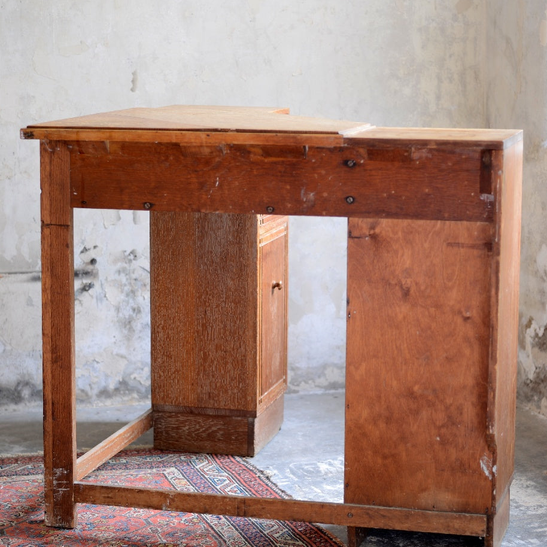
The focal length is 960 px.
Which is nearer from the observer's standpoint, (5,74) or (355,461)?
(355,461)

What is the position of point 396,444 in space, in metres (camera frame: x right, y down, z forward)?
(0.38, 0.53, 2.93)

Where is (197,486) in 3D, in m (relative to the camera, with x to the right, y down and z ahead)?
(-0.29, 0.81, 3.61)

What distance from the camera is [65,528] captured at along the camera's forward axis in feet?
10.4

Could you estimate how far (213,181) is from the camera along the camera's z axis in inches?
115

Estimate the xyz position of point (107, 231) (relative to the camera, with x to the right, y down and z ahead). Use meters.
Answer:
(-0.81, -0.20, 4.66)

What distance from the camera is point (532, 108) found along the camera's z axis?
4528mm

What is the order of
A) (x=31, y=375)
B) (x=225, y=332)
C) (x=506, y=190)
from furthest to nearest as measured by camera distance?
(x=31, y=375)
(x=225, y=332)
(x=506, y=190)

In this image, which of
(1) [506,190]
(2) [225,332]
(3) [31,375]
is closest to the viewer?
(1) [506,190]

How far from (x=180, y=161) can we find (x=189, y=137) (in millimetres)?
105

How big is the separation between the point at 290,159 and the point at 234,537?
1.24 metres

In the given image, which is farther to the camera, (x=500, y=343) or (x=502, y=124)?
(x=502, y=124)

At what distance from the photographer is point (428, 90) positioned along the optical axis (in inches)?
192

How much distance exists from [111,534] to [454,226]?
4.88 feet

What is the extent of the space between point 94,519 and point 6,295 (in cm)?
166

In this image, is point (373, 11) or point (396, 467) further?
point (373, 11)

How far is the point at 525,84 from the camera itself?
179 inches

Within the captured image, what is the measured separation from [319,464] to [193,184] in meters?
1.43

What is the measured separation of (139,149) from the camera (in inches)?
116

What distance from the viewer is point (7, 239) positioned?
4.55m

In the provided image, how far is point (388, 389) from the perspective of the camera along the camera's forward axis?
9.56 ft

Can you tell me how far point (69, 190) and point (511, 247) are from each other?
140cm

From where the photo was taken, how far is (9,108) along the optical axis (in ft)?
14.7
